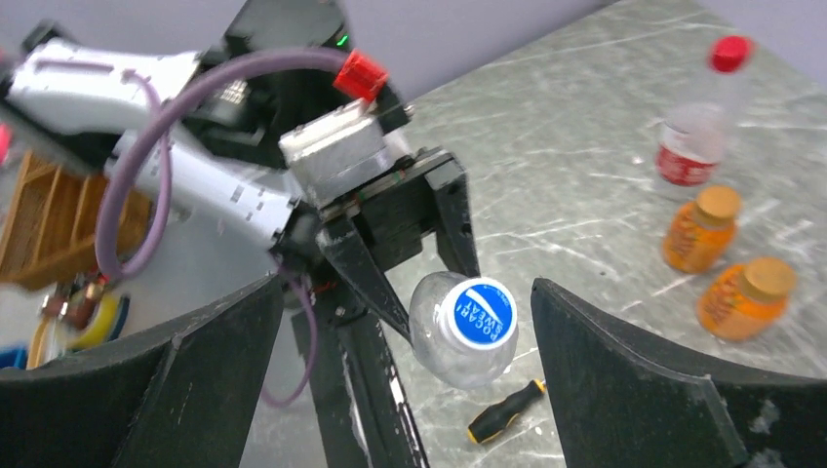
- With columns numbered from the right edge, is the column shift that would bring the red cap at x=730, y=53 to the centre negative or positive? Return JSON.
- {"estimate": "positive"}
- If the image is covered over from the bottom upward, is the red cap at x=730, y=53 hidden before the blue bottle cap at x=478, y=304? Return JSON.
- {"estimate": "no"}
- Which side edge of the image, right or left, would the red cap at x=730, y=53 reach first if pushed sideways along the shortest route out? Return JSON.
- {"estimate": "right"}
- In top-left-origin pixel coordinates, is the y of the red cap at x=730, y=53 minus the y of the blue bottle cap at x=478, y=304 negative or positive? Return JSON.
- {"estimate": "negative"}
